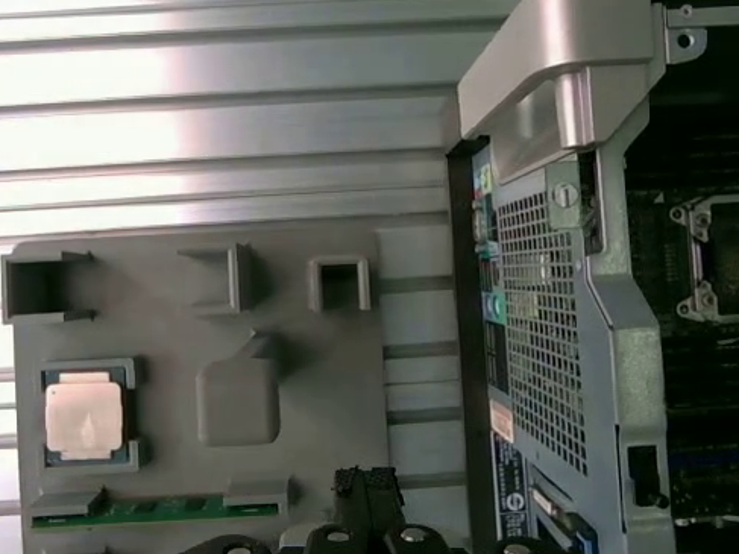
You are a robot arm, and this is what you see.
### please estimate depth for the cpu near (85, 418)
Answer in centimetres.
Around 33.2 centimetres.

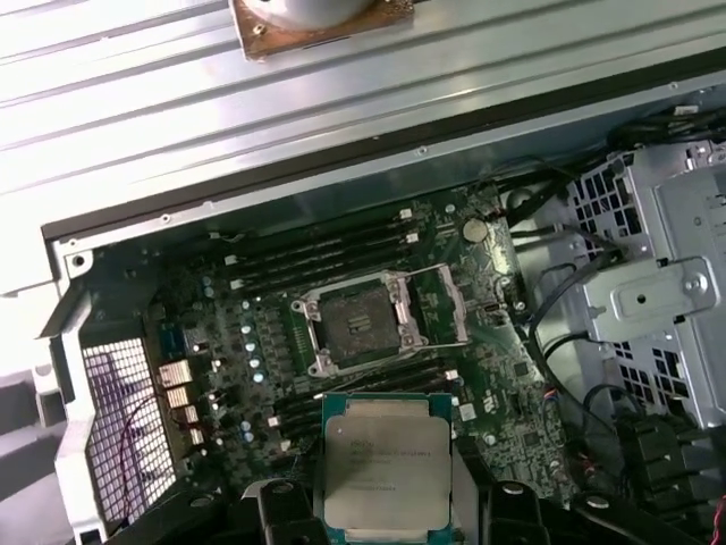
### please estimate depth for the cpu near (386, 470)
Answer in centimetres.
Around 15.2 centimetres.

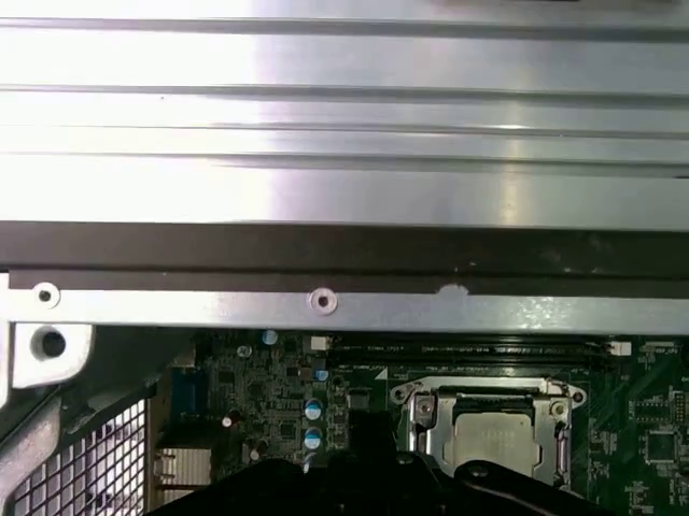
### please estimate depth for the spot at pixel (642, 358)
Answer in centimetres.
Around 22.4 centimetres.

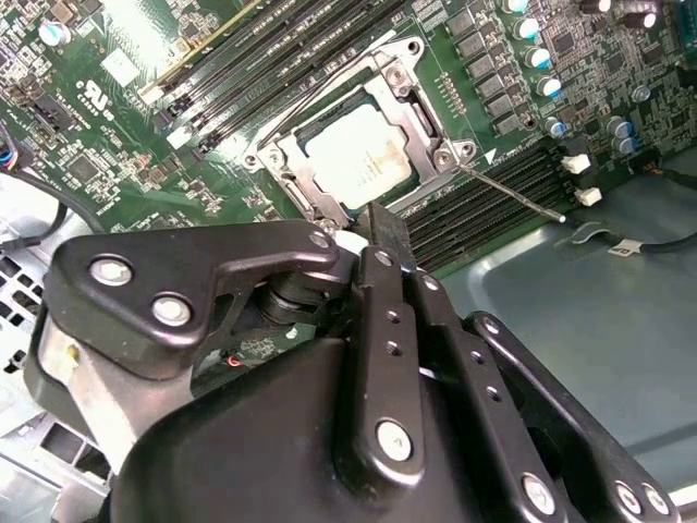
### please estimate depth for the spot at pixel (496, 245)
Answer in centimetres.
Around 24.6 centimetres.

